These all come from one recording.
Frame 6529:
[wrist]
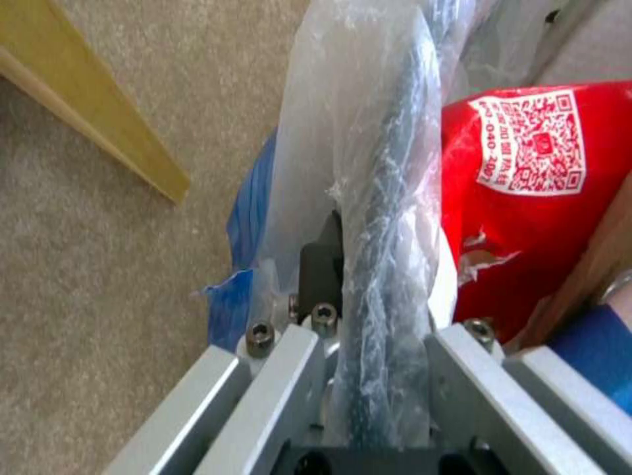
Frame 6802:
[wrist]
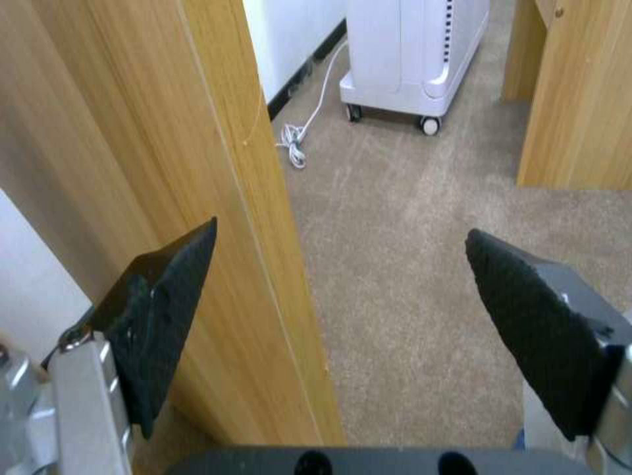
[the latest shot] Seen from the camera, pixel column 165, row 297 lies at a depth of 8.7 cm.
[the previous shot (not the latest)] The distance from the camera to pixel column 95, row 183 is 34.6 cm.
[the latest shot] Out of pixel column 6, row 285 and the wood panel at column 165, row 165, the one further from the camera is pixel column 6, row 285.
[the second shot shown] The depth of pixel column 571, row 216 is 65.7 cm.
